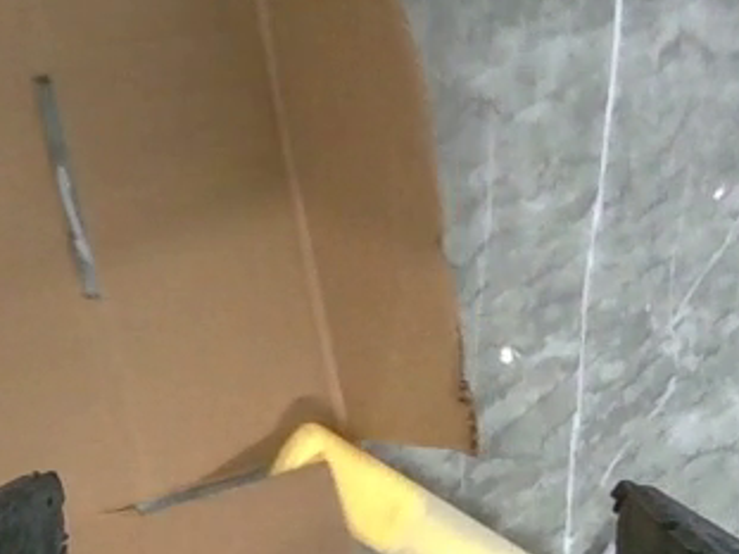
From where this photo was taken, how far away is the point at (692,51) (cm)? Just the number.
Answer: 35.6
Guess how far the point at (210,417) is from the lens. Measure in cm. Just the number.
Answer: 29.9
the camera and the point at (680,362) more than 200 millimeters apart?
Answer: yes
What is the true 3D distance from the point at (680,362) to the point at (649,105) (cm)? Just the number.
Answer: 8.9
